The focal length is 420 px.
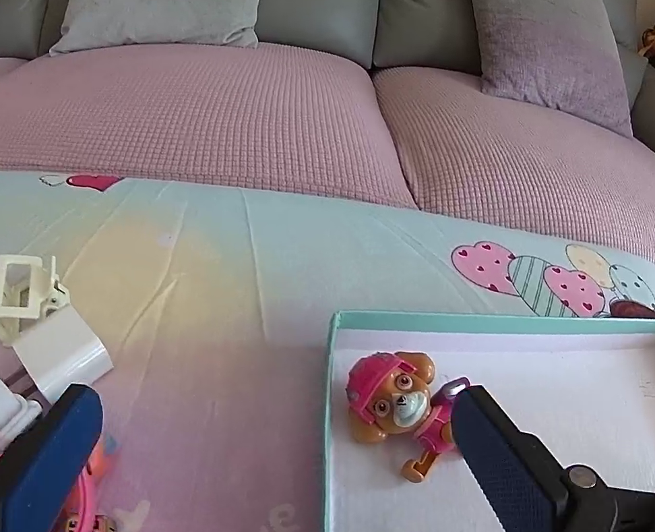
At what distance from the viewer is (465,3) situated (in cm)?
71.8

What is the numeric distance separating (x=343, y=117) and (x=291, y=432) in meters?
0.410

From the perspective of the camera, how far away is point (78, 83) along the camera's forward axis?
481 mm

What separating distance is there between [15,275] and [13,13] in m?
0.967

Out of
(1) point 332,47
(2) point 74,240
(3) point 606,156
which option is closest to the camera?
(2) point 74,240

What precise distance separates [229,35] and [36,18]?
1.855 feet

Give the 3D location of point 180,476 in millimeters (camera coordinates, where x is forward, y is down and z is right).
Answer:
(165, 98, -65)

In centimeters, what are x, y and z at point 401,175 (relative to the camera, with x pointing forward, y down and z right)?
(46.6, -10.3, 8.7)

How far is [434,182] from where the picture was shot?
1.465ft

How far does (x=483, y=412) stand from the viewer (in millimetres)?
97

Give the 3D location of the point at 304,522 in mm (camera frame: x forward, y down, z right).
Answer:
(159, 113, -7)

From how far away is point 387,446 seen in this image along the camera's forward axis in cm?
18.9

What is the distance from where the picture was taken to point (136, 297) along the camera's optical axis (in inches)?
9.14

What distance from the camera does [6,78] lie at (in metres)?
0.511

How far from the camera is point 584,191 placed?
1.459 feet

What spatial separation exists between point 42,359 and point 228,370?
99mm

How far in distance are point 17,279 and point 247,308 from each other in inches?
5.66

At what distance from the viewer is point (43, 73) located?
1.694 feet

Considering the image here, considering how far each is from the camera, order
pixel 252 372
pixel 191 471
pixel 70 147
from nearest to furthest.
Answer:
pixel 191 471 → pixel 252 372 → pixel 70 147

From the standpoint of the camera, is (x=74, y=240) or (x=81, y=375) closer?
(x=81, y=375)

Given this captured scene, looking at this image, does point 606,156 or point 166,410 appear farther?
point 606,156

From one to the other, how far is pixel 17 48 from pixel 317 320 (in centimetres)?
104.8

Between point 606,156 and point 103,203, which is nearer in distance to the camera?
point 103,203
